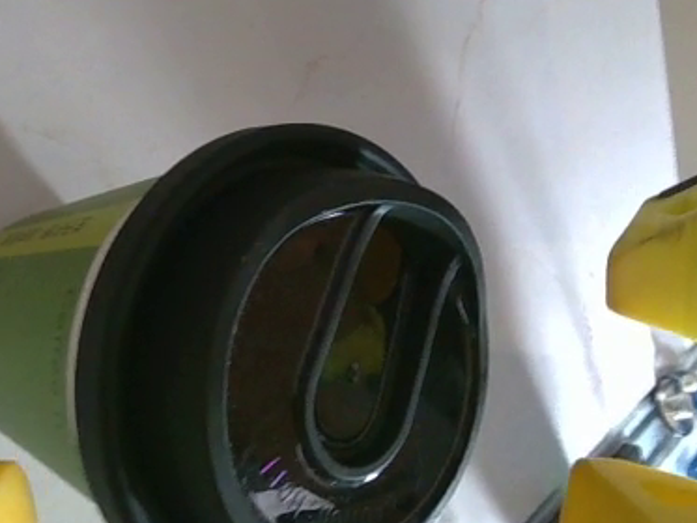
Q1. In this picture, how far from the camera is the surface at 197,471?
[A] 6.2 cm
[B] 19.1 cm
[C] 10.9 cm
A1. C

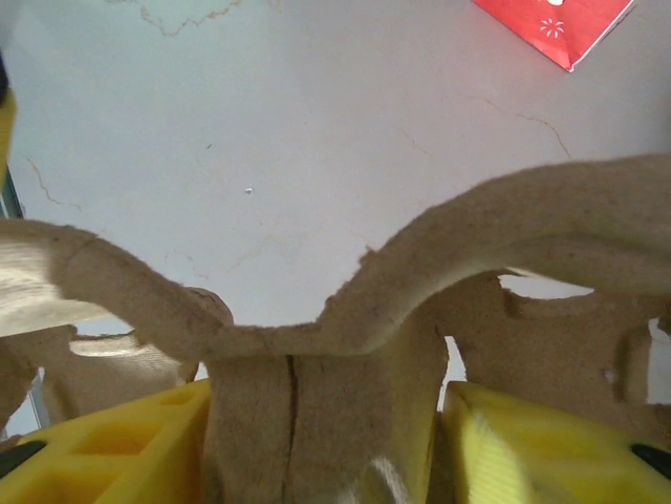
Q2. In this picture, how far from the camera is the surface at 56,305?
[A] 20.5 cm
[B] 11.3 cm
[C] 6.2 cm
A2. C

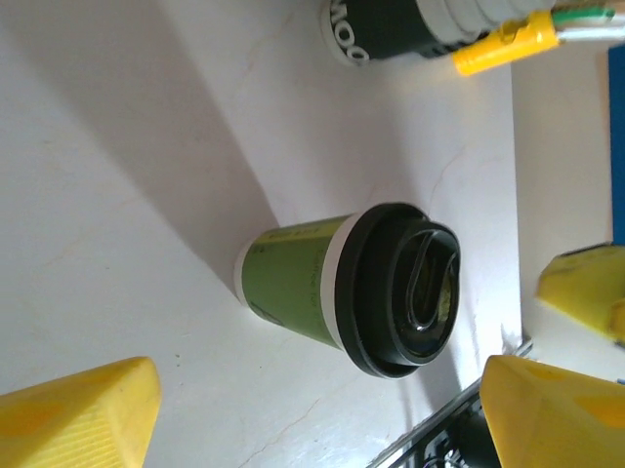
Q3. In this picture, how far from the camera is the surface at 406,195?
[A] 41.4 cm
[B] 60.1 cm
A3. A

